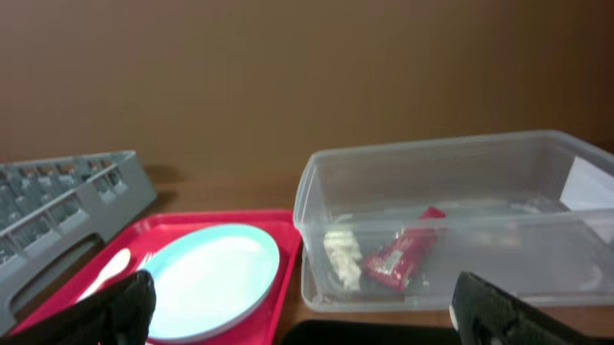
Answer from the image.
Question: What's the horizontal offset of the red snack wrapper from the tool tip in this view?
(A) 81 millimeters to the right (B) 81 millimeters to the left
Answer: A

Question: Estimate how much forward motion is left before the fingertips draw even with the red snack wrapper.
(A) 307 millimeters (B) 81 millimeters (C) 158 millimeters (D) 596 millimeters
Answer: C

